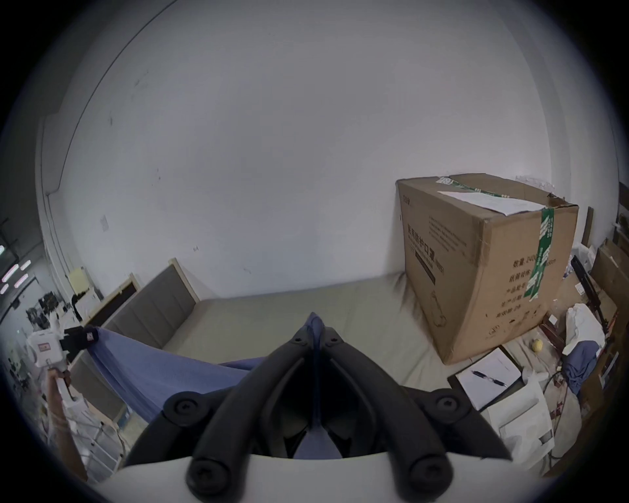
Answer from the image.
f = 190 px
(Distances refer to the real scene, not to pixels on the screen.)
- Measure the straight-line distance from pixel 446,322 to pixel 267,344. No need to be exact. Say it as you would aloud.
- seven hundred five millimetres
- How far away does pixel 447,369 sit from the point where this was shot? No need to be exact. Say it as you would aloud.
- four hundred twenty-six millimetres
- Can you tell me whether pixel 198,168 or pixel 453,273 is closer to the camera?
- pixel 453,273
- Need the farther of pixel 446,322 and pixel 306,229 from the camera.
- pixel 306,229
- Along the viewing direction, how far away is pixel 381,203? No need to be exact. Say it as you would aloud.
- eight hundred forty millimetres
- depth of pixel 267,344
No need to be exact. Say it as you would aloud.
- seven hundred forty-six millimetres
- How distant is pixel 447,369 from pixel 306,229? No need to be exact. Say it as you would aloud.
- eight hundred fifty-nine millimetres
